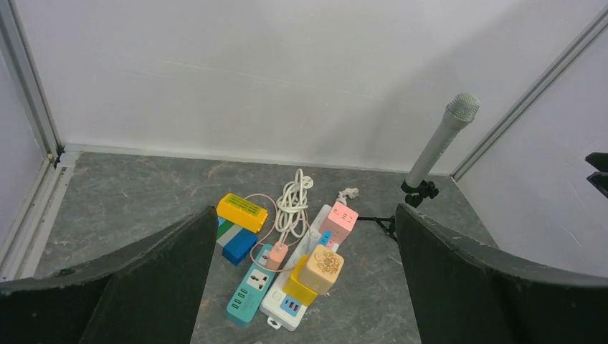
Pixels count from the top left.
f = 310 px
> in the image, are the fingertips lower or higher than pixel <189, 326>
Higher.
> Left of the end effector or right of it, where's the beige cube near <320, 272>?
Right.
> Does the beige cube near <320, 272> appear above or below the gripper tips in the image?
Below.
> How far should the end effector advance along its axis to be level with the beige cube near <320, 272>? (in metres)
Around 0.116 m.
